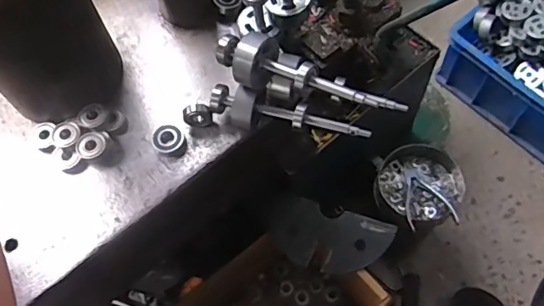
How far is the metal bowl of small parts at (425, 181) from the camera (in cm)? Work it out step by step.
Edges: (374, 186), (465, 186)
Physical size ≈ 14.0 cm
Apparent size = 465 - 374 = 91 px
Focal length ≈ 500 px
Distance = focal length * physical size / apparent size = 500 * 14.0 / 91 = 76.9 cm
